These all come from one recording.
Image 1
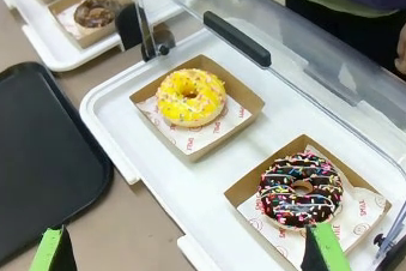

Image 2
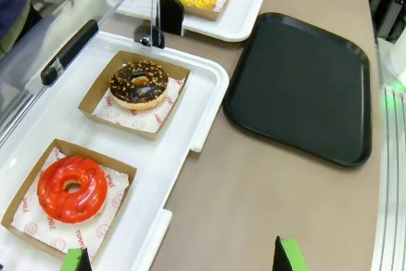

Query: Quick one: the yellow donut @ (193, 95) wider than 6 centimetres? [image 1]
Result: yes
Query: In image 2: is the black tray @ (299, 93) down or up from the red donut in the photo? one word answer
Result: up
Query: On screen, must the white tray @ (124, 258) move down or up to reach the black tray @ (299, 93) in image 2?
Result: up
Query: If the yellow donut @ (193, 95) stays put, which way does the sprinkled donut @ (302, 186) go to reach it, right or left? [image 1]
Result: left
